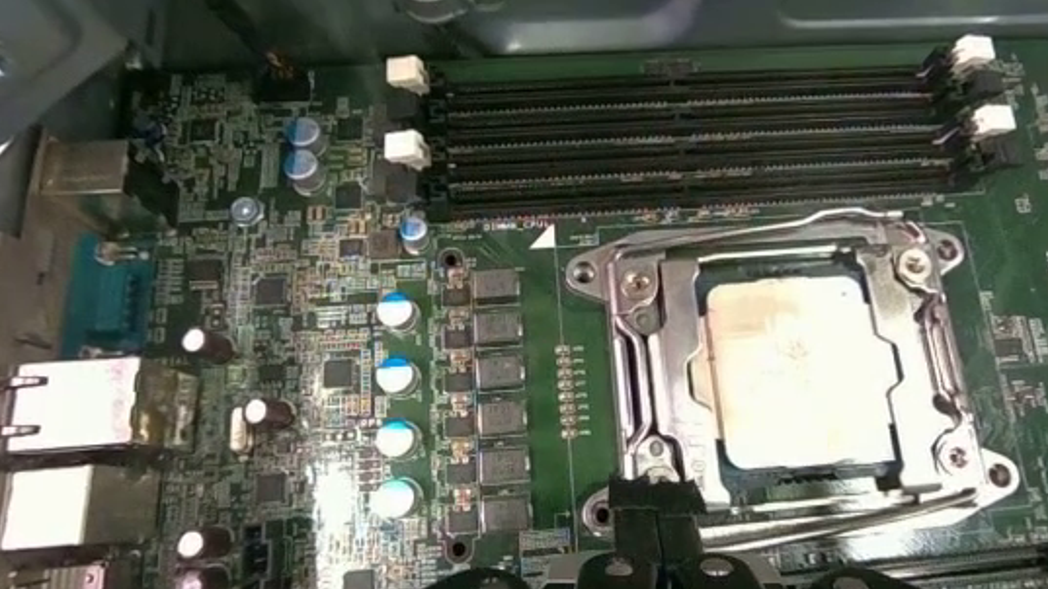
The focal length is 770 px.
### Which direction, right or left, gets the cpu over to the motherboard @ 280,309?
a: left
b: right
a

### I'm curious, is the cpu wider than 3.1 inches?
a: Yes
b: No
b

